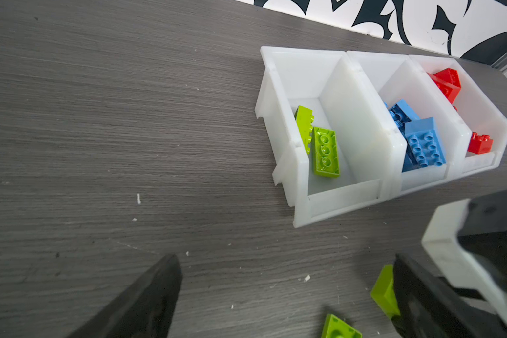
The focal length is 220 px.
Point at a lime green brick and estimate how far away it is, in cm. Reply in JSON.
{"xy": [325, 144], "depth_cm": 29.1}
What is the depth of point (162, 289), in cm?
8.3
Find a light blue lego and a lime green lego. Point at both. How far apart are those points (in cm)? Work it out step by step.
Light blue lego: pixel (426, 148), depth ≈ 28.0 cm
Lime green lego: pixel (334, 334), depth ≈ 19.3 cm
Difference in the image plane ≈ 20.2 cm
Depth difference = 28.0 - 19.3 = 8.7 cm
Straight-line distance = sqrt(difference in the image plane^2 + depth difference^2) = sqrt(20.2^2 + 8.7^2) = 22.0 cm
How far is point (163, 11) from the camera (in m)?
0.36
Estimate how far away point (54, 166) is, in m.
0.20
